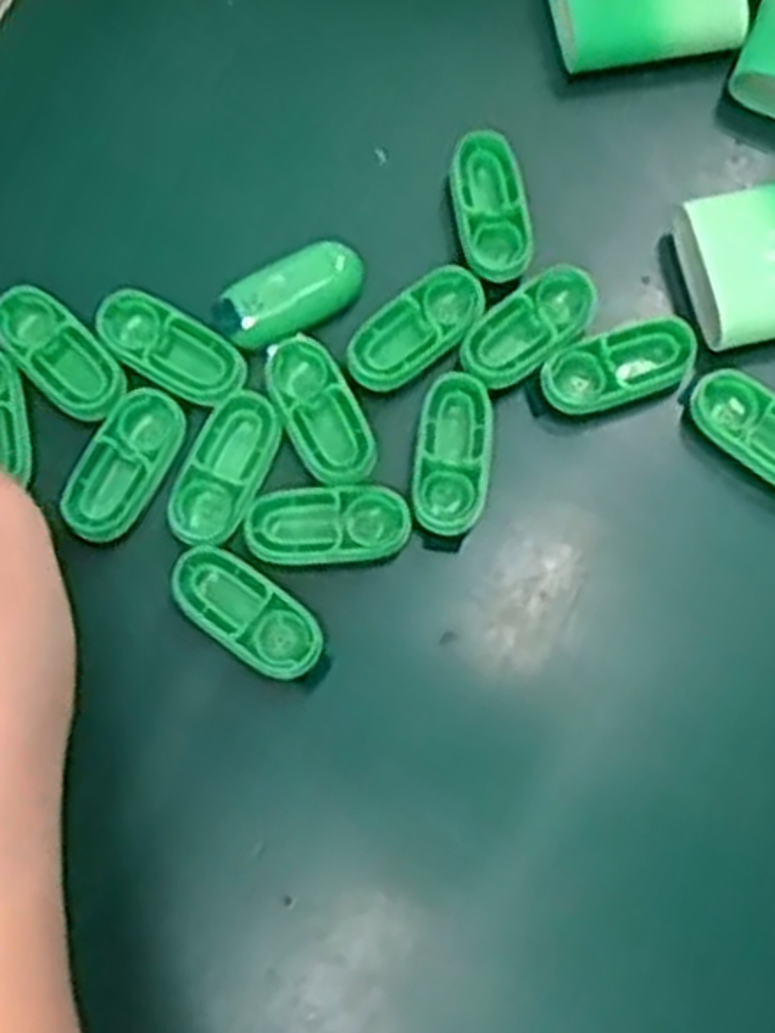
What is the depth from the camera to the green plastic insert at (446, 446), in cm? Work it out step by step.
Edges: (461, 371), (440, 542)
Physical size across the view ≈ 3.7 cm
Size in pixels = sqrt((461 - 440)^2 + (542 - 371)^2) = 172 px
Focal length ≈ 1280 px
Depth = focal length * physical size / size in pixels = 1280 * 3.7 / 172 = 27.5 cm
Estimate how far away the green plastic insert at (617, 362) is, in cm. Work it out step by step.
Edges: (539, 392), (697, 345)
Physical size across the view ≈ 3.6 cm
Size in pixels = sqrt((697 - 539)^2 + (392 - 345)^2) = 165 px
Depth = focal length * physical size / size in pixels = 1280 * 3.6 / 165 = 27.9 cm
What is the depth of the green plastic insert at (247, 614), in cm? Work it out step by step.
Edges: (176, 561), (318, 668)
Physical size across the view ≈ 3.6 cm
Size in pixels = sqrt((318 - 176)^2 + (668 - 561)^2) = 178 px
Depth = focal length * physical size / size in pixels = 1280 * 3.6 / 178 = 25.9 cm
